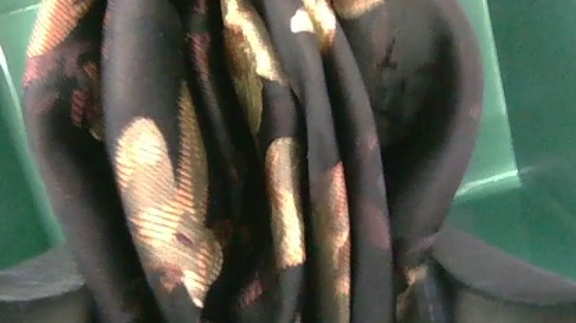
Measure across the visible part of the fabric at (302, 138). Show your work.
Real size ≈ 5.6 cm
Endpoints: (29, 137), (473, 139)
Size in the image = √((473 − 29)² + (139 − 137)²) = 444 px
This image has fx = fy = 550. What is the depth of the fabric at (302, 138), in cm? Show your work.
Distance from the camera = focal length × real size / size in the image = 550 × 5.6 / 444 = 6.9 cm
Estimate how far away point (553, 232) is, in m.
0.177
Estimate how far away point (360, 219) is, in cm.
6.8
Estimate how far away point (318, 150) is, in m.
0.066
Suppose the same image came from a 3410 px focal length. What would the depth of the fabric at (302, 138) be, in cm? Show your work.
Distance from the camera = focal length × real size / size in the image = 3410 × 5.6 / 444 = 43.0 cm
